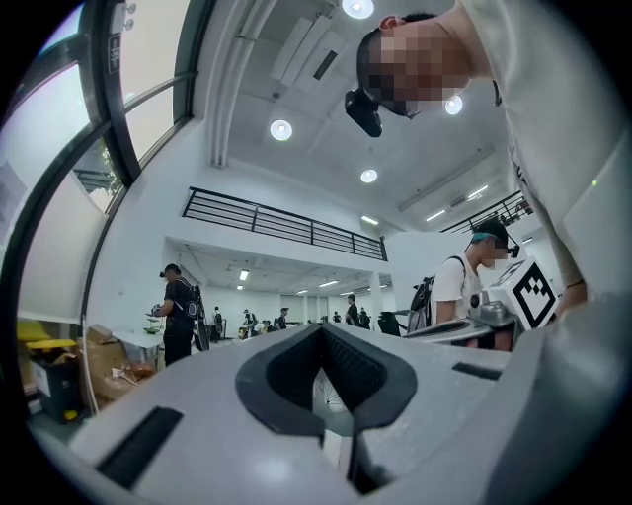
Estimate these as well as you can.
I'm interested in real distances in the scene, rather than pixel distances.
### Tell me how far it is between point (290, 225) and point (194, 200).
8 ft.

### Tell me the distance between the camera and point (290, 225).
13 ft.

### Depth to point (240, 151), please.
12 ft.

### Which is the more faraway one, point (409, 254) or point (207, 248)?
Point (409, 254).

